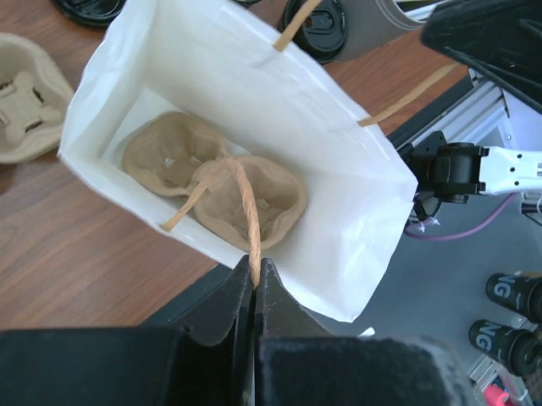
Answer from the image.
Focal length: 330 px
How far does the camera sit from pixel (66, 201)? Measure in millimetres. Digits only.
385
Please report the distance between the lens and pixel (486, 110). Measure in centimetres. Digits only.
66.9
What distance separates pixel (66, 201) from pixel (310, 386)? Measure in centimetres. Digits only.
43.5
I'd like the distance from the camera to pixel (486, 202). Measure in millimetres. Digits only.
687
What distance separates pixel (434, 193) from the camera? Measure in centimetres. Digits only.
52.2
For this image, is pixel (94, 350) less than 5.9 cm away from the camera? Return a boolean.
True
